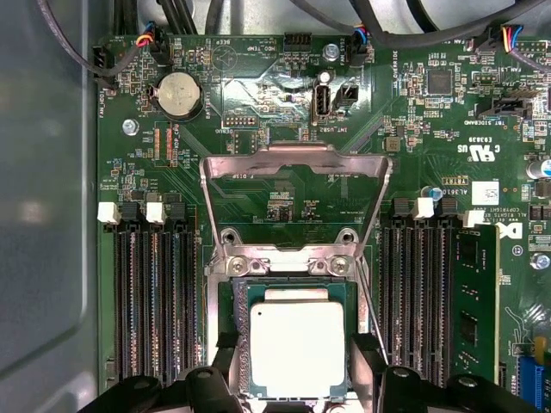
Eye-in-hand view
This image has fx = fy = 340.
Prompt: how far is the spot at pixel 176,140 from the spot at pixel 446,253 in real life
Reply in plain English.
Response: About 13.7 cm, straight-line.

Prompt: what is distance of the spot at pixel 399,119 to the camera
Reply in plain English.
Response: Somewhere near 16.2 cm.

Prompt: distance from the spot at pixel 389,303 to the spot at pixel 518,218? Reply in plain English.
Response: About 7.5 cm.

